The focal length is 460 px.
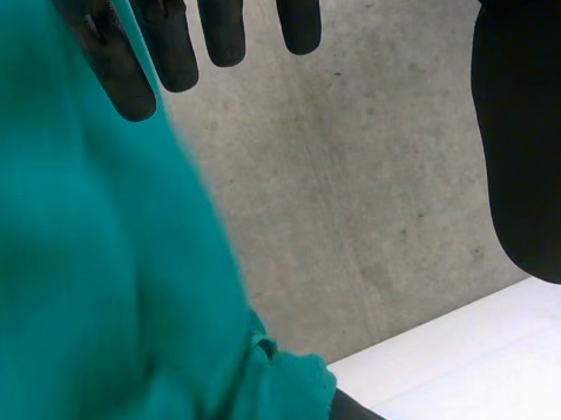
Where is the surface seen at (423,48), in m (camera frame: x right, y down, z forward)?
(0.236, -0.267, 0.743)

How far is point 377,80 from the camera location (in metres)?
0.731

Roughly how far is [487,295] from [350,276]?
0.806 ft

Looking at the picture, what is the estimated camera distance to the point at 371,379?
24.13 inches

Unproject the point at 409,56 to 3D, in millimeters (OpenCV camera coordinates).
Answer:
(211, -251, 739)

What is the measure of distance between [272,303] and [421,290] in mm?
245

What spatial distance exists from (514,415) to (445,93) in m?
0.509

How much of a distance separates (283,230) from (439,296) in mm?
283

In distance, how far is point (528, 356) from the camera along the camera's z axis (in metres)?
0.521

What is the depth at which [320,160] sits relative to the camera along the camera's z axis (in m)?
0.717

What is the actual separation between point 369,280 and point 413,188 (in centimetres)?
16.7

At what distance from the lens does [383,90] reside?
2.401ft

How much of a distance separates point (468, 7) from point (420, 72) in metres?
0.147

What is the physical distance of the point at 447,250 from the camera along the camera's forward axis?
29.53 inches

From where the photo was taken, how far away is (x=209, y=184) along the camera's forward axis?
68.9cm

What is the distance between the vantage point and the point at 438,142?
0.747 m

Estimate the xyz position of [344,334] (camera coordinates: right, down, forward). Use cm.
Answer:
(10.1, 19.7, 72.4)

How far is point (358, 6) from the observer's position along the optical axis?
2.379 feet
